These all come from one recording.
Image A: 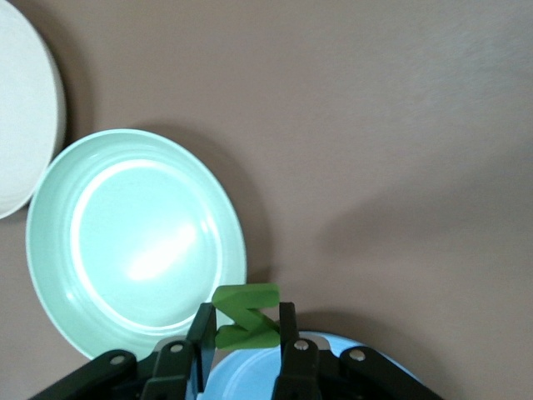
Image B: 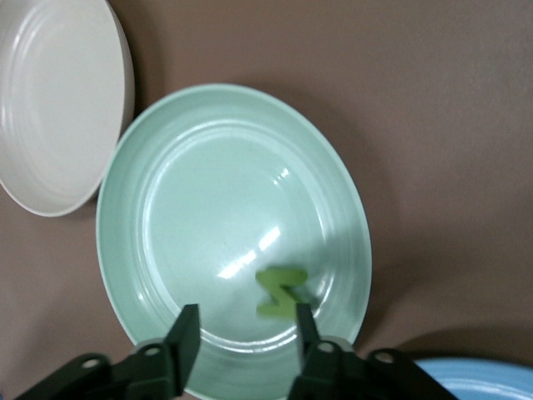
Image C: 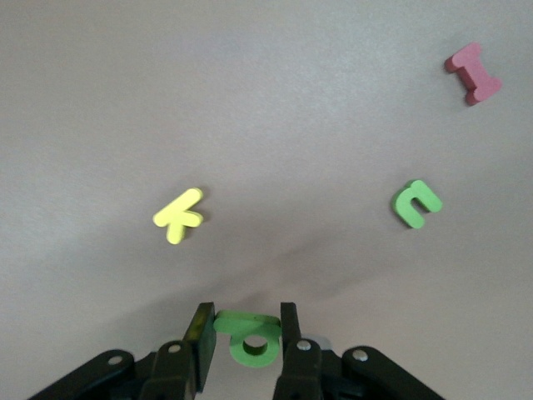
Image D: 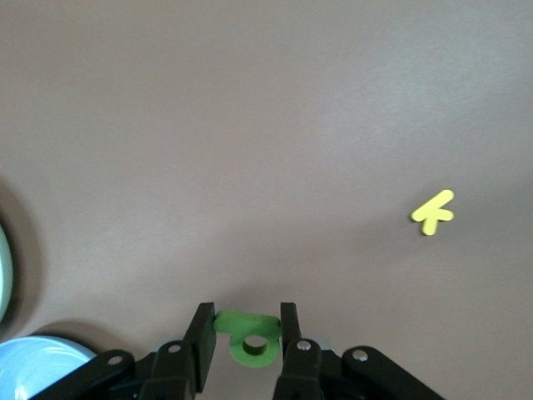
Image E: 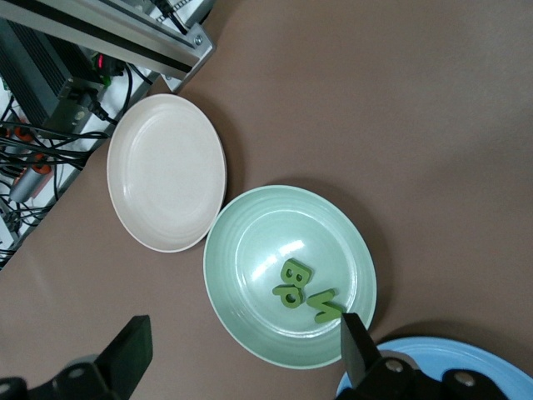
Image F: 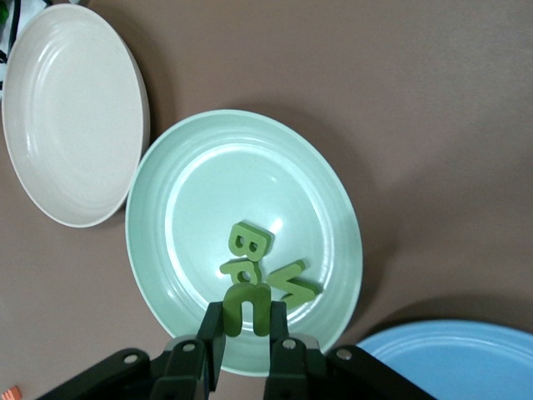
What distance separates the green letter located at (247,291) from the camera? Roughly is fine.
around 15 cm
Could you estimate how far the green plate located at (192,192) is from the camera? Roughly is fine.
around 27 cm
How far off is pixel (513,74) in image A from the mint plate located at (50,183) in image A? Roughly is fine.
around 35 cm
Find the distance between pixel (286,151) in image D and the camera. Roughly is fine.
around 27 cm
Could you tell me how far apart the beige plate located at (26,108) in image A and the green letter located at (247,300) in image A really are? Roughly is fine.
around 29 cm
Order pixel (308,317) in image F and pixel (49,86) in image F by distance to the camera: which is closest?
pixel (308,317) in image F
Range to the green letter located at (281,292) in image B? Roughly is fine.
around 20 cm
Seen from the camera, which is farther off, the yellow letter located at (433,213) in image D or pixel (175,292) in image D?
pixel (175,292) in image D
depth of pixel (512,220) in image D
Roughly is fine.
around 24 cm
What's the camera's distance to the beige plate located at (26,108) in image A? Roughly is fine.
around 29 cm
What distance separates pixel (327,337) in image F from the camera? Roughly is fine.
around 22 cm
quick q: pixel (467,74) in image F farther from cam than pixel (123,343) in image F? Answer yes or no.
no
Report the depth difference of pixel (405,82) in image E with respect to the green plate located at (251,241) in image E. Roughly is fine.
around -8 cm
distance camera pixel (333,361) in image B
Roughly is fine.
around 11 cm
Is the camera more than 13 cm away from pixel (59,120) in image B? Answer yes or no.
yes
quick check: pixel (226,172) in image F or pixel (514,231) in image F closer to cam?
pixel (514,231) in image F
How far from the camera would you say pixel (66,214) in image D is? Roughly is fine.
around 32 cm
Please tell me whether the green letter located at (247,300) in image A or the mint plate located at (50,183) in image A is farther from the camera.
the mint plate
